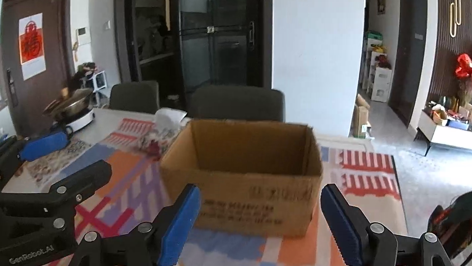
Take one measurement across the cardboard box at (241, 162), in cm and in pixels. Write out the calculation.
Real span: about 20.0 cm
Edges: (235, 232), (245, 121)
Apparent span = sqrt((245 - 235)^2 + (232 - 121)^2) = 111 px
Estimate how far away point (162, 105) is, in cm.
237.5
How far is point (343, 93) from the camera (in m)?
1.318
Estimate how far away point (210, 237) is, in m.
0.321
